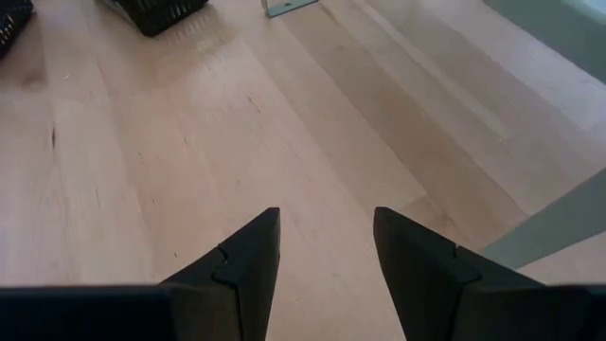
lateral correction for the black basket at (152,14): left
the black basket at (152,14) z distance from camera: 31.1 cm
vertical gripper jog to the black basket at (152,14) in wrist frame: up: 9.4 cm
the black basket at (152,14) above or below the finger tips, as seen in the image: above
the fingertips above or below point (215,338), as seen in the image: above
